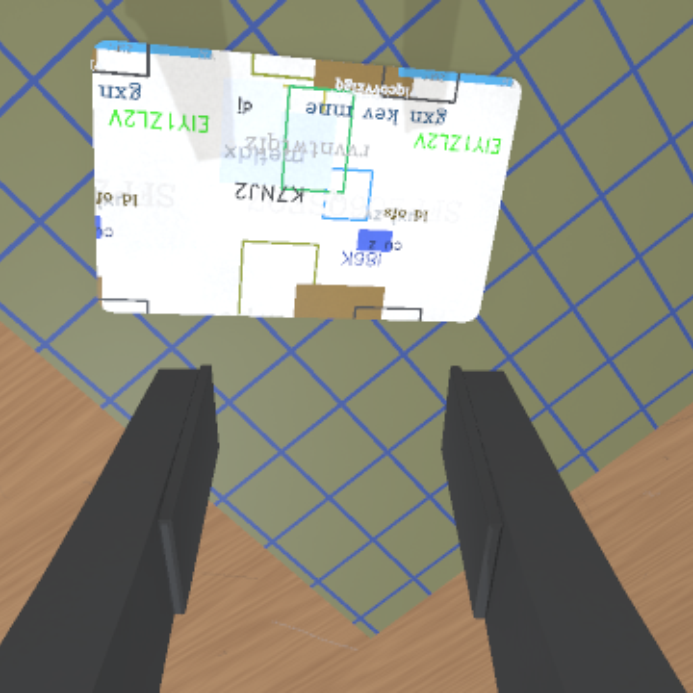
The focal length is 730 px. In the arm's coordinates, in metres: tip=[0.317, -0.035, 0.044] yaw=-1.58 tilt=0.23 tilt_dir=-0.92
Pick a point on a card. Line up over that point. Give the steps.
Card: pixel (293, 185)
Where the gripper would land: (281, 280)
Error right in the image ≈ 0.003 m
Error up in the image ≈ 0.020 m
Image right, in the arm's axes = (cos(yaw), sin(yaw)) = (cos(-1.58), sin(-1.58)) = (-0.009, -1.000)
Image up, in the arm's axes = (-sin(yaw), cos(yaw)) = (1.000, -0.009)
Move = error right * image right + error up * image up = 0.003 * (-0.009, -1.000) + 0.020 * (1.000, -0.009) = (0.020, -0.003) m
New position = tip + move = (0.317, -0.035) + (0.020, -0.003) = (0.337, -0.038) m
Length of the move = sqrt(0.020^2 + (-0.003)^2) = 0.02022 m
Lined up to begin with (within 0.02 m)? 0.02022 >= 0.02, so no
